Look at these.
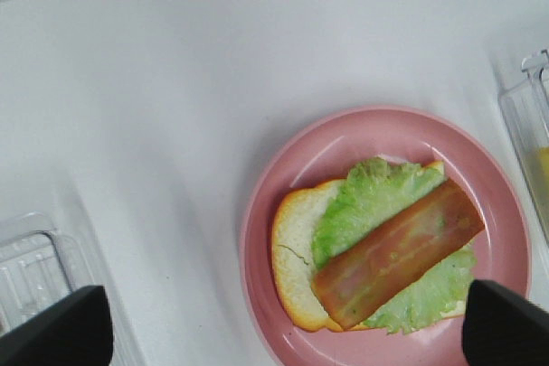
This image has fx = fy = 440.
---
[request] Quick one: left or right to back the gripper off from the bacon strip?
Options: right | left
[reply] left
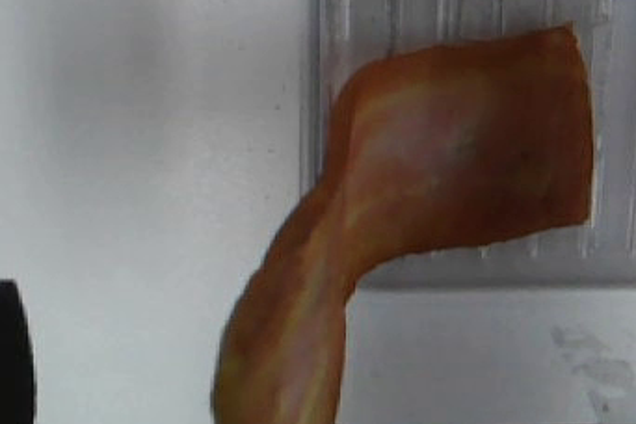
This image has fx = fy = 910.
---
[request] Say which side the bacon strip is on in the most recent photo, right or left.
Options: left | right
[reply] right
